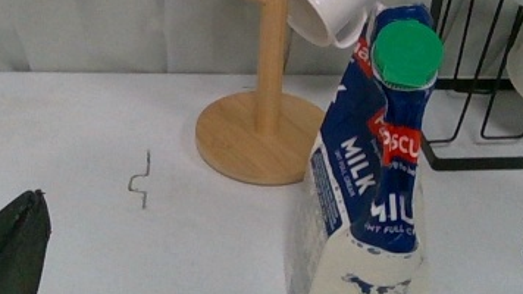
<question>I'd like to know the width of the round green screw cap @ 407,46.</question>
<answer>3.1cm</answer>
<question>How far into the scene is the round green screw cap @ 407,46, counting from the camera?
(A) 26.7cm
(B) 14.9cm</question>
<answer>(A) 26.7cm</answer>
